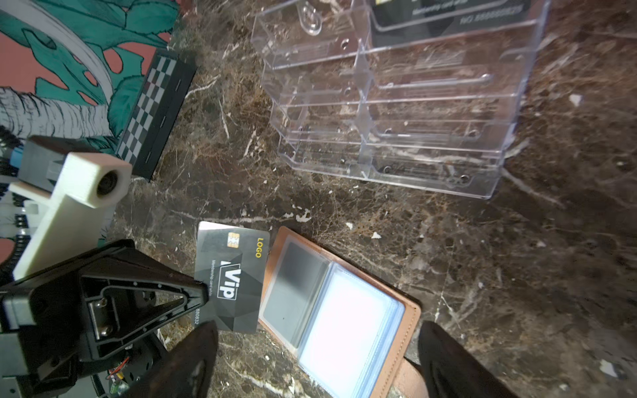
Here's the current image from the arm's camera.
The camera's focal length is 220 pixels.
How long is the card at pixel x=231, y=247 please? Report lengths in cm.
approx. 8.0 centimetres
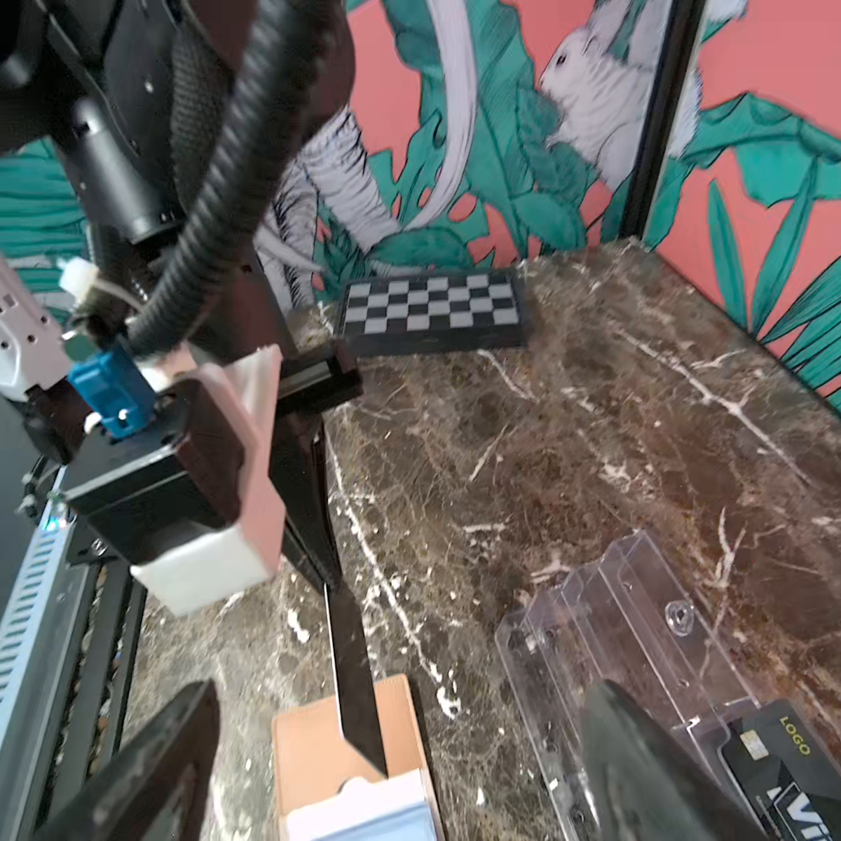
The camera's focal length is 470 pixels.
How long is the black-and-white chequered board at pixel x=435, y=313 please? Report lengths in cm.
approx. 23.5 centimetres
